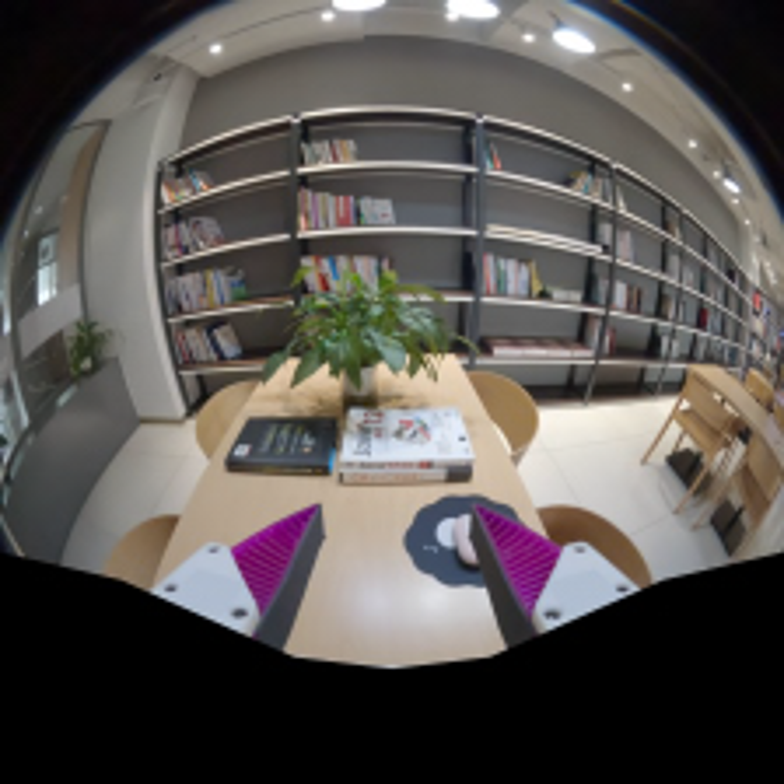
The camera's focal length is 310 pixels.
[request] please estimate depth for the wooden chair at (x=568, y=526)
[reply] Roughly 0.535 m from the viewpoint.
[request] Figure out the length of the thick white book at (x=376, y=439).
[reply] Best guess, 0.265 m.
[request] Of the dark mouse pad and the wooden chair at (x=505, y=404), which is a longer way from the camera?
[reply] The wooden chair is further.
